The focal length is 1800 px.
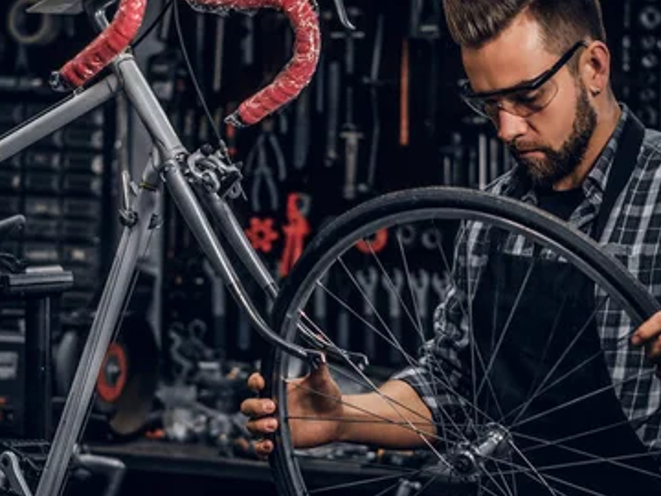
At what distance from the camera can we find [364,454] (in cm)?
540

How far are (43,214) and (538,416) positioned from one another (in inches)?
127

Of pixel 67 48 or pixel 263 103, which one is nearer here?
pixel 263 103

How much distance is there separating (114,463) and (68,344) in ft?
2.59

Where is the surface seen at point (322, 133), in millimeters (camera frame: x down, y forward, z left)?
(-381, 5977, 27)

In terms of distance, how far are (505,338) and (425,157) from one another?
2668mm

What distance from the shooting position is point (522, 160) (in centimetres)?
315

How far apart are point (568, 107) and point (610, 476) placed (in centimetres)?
65

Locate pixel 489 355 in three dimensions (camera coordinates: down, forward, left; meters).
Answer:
(0.20, 3.32, -0.29)

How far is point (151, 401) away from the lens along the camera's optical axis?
18.7ft

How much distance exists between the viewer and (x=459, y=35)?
3.09 meters

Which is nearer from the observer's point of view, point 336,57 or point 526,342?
point 526,342

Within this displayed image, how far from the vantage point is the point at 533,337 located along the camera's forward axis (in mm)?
3224

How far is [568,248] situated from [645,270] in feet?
1.44

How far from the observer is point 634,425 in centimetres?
312

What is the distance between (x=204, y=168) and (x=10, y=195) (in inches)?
116

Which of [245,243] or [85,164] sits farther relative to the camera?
[85,164]

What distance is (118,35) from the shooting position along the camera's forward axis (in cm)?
313

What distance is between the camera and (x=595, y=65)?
121 inches

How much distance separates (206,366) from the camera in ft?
19.3

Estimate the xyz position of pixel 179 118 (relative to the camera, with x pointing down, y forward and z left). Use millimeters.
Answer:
(-436, 6060, 511)
